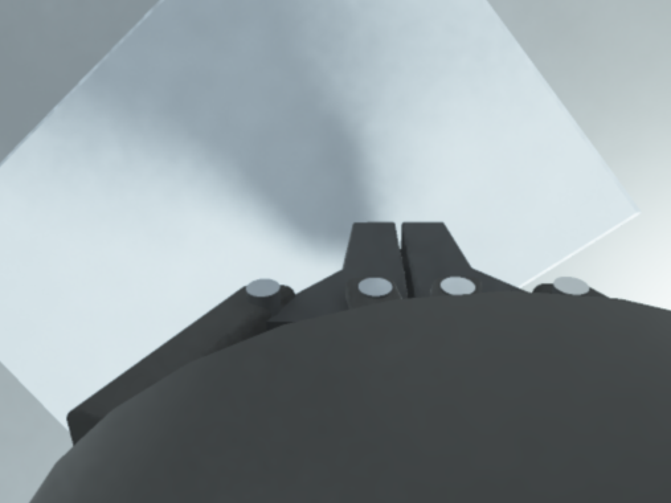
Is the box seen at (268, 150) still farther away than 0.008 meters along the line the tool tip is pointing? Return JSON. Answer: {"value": true}
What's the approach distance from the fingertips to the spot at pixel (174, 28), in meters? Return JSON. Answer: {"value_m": 0.025}
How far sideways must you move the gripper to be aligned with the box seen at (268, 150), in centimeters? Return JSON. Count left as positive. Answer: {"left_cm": 2.5}
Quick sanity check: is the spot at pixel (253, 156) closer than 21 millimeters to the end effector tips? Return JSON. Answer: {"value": false}
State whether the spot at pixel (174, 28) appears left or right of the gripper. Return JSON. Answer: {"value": "left"}
